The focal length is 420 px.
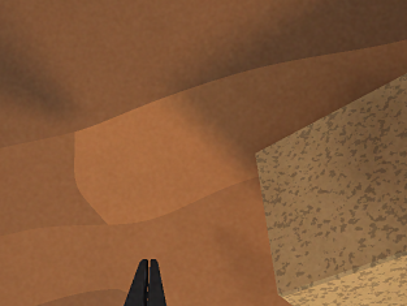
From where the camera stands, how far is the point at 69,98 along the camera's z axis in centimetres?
14.2

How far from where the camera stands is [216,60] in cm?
13.4

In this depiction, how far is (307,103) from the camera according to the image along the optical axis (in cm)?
14.7

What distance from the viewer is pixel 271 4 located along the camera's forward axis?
0.401 ft

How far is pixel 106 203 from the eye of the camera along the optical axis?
18.2 centimetres

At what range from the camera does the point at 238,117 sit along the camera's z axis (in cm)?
15.1

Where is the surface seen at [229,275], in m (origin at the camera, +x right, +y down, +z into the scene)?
(0.014, 0.065, 0.225)

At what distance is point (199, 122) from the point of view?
152mm

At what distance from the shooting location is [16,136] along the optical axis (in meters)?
0.153

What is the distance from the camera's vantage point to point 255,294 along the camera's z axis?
24.1 centimetres
